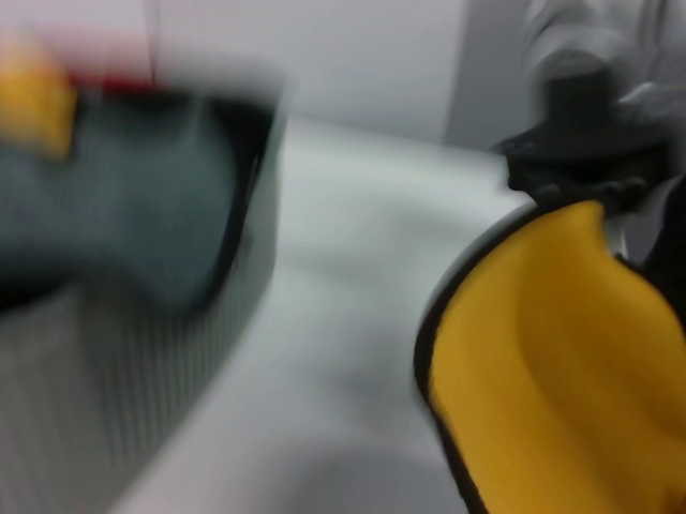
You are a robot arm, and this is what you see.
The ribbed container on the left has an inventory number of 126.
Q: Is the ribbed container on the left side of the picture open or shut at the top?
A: Open at the top
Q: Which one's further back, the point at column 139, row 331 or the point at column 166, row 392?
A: The point at column 166, row 392.
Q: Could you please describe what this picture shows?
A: The blurry picture shows a pale ribbed container holding soft-looking items on the left, a yellow dark-edged item below a black and metallic mechanism on the right, and a whitish surface between them.
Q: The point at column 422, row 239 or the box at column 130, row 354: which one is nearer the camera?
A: The box at column 130, row 354.
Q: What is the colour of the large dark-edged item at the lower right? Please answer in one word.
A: Yellow
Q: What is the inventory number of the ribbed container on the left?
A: 126
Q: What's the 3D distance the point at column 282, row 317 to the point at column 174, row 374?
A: ~0.175m.
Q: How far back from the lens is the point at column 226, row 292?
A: ~0.441m.
